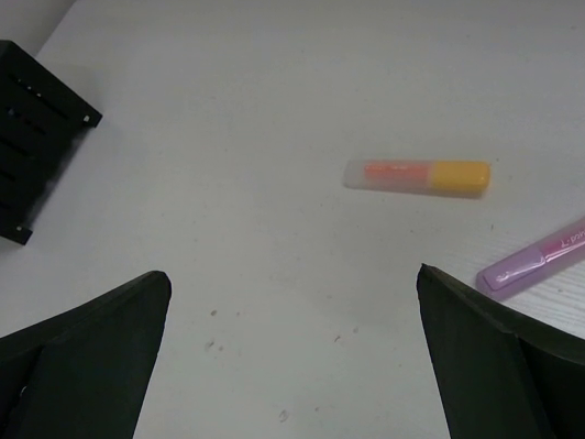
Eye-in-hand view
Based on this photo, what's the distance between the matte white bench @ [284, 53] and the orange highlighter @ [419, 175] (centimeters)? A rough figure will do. 24
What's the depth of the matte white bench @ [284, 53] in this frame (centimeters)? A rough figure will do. 49
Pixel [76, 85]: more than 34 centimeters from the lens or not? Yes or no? Yes.
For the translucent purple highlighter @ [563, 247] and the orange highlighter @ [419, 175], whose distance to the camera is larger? orange highlighter
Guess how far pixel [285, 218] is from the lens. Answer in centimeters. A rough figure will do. 40
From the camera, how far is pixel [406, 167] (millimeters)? 354
